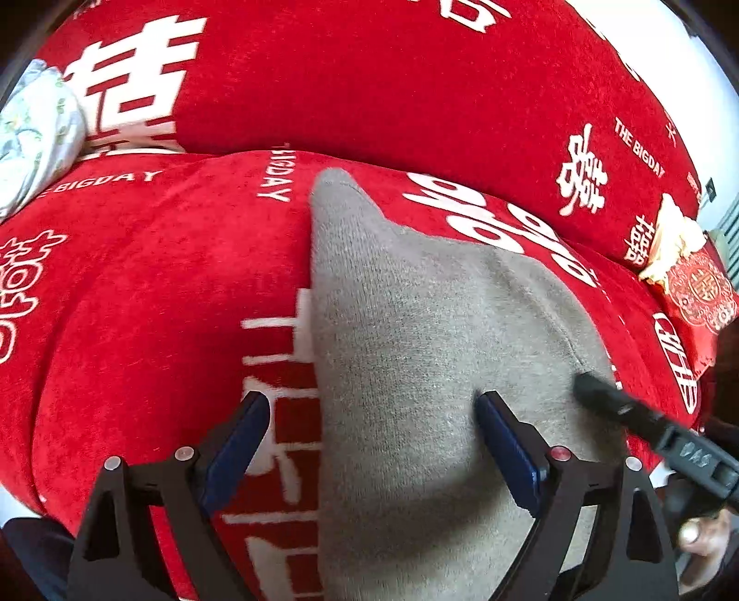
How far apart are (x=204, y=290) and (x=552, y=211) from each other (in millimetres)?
592

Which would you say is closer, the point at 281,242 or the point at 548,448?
the point at 548,448

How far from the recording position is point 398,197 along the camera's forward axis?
0.34m

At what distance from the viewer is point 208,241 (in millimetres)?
201

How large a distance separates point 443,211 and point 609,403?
0.991 ft

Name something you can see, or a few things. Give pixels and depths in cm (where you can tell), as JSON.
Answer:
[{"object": "grey knitted garment", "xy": [416, 352], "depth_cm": 12.6}, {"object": "red sofa seat", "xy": [139, 324], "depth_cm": 14.5}, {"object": "red round-patterned cushion", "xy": [698, 287]}]

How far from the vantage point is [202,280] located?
175 mm

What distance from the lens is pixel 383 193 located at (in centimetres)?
33.8

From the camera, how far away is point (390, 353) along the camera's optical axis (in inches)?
4.99

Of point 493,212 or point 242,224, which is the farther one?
point 493,212

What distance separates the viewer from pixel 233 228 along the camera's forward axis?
0.22 metres

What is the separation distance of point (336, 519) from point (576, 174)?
628 mm

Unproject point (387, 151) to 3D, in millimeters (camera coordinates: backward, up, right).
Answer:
(-388, 253, 24)

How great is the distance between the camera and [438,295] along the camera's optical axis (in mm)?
150

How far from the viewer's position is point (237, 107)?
0.974 feet

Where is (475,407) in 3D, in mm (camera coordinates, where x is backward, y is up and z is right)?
(-116, -40, 45)

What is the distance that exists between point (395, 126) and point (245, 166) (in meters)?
0.22

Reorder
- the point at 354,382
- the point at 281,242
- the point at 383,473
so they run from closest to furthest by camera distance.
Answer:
the point at 383,473
the point at 354,382
the point at 281,242
